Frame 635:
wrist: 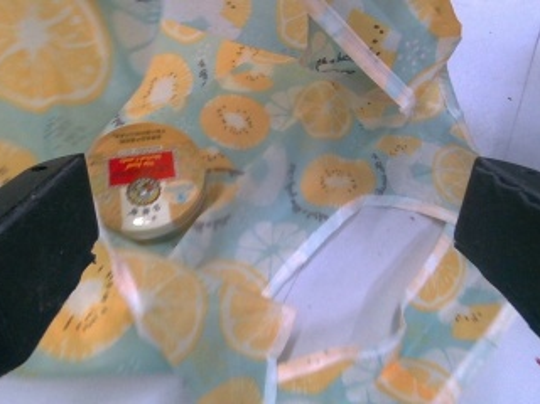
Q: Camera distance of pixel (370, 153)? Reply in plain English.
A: Approximately 24.6 cm.
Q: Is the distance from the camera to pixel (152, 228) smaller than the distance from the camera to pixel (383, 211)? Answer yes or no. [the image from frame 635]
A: Yes.
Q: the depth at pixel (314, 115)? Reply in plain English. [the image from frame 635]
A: I'd estimate 25.4 cm.
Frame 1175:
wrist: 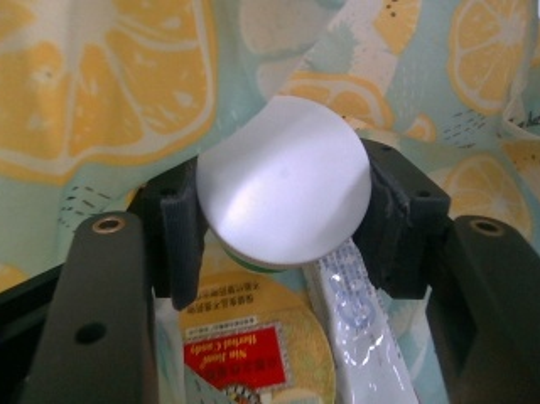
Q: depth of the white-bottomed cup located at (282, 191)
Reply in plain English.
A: 9.4 cm, roughly.
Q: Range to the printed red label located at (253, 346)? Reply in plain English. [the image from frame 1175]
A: The depth is 12.6 cm.
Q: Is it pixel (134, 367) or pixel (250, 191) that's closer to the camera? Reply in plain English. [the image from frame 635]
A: Pixel (134, 367) is nearer the lens.
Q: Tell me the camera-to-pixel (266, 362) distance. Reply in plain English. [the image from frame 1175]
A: Maybe 12.4 cm.
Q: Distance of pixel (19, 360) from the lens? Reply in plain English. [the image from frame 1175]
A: The camera is 6.4 cm from pixel (19, 360).
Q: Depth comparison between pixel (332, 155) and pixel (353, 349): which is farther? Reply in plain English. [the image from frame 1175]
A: pixel (353, 349)
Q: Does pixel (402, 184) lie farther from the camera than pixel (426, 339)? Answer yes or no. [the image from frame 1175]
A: No.
